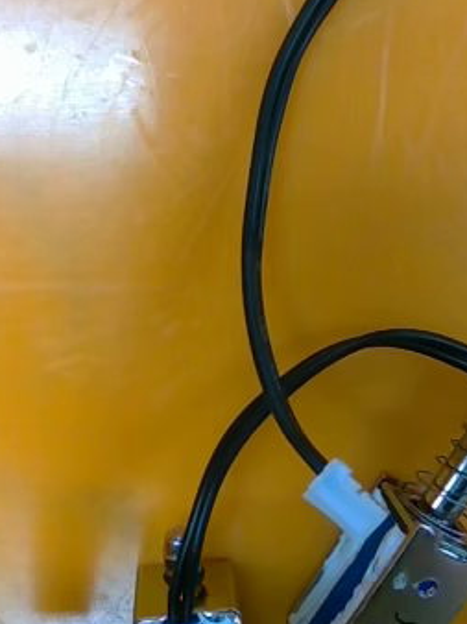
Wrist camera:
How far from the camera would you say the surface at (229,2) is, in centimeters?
9.4 centimeters
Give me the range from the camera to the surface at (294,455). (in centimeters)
10.9 centimeters
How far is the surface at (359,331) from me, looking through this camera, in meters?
0.105 meters
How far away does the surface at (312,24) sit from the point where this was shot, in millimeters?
93 millimeters
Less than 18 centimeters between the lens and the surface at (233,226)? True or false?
true
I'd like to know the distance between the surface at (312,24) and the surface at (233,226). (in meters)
0.026 meters
